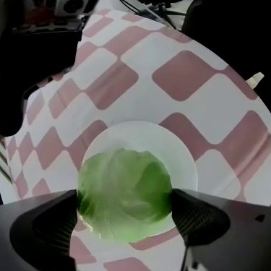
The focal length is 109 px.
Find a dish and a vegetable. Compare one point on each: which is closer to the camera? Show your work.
Dish: at (184, 154), depth ≈ 12.4 cm
Vegetable: at (124, 194), depth ≈ 7.5 cm
Compare the depths: 7.5 < 12.4
Closer: vegetable
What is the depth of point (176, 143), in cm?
12.8
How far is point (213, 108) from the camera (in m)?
0.119
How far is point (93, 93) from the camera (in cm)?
17.9
